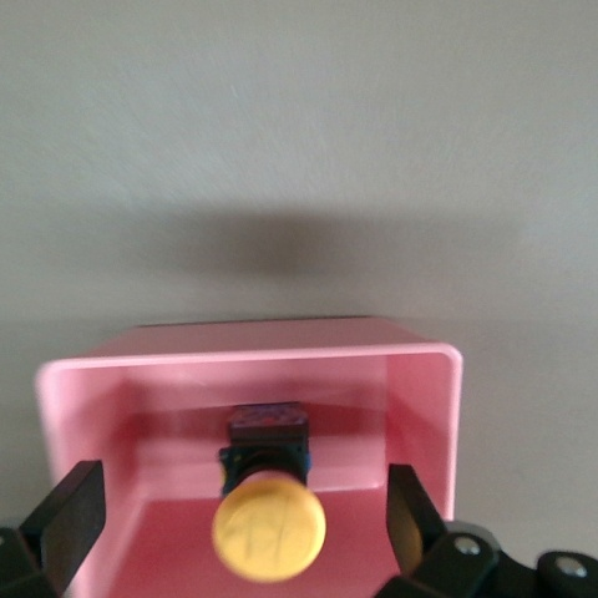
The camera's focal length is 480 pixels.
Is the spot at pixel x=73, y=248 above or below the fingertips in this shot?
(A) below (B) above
B

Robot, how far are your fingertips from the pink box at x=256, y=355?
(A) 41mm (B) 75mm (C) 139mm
A

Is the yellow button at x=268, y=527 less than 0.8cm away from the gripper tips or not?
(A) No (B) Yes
A

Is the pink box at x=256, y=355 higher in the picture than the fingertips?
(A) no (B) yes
B

